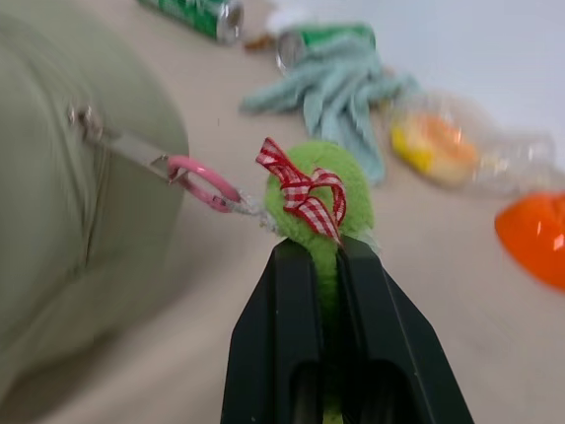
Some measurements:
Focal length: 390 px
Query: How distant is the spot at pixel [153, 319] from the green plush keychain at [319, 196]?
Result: 0.18 m
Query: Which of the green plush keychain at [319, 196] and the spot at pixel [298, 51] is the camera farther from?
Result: The spot at pixel [298, 51]
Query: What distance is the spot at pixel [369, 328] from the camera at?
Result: 0.06 m
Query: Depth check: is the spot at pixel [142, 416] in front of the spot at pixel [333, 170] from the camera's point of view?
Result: No
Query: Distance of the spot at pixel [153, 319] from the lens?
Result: 0.23 m
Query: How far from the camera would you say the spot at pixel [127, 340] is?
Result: 0.22 m
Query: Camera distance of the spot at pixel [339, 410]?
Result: 0.07 m
